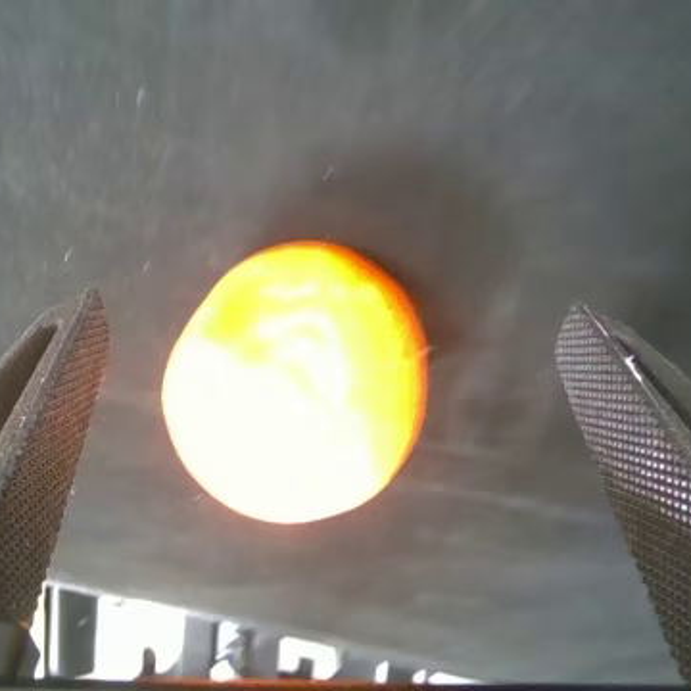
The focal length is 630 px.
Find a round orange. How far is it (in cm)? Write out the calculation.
Position in the image: (294, 381)
Endpoints: (193, 316), (410, 454)
Size in pixels = sqrt((410 - 193)^2 + (454 - 316)^2) = 257 px
True size: about 6.9 cm
Depth = focal length * true size / size in pixels = 630 * 6.9 / 257 = 16.9 cm
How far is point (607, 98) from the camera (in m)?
0.15
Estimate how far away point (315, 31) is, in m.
0.16
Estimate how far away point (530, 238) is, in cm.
17.9
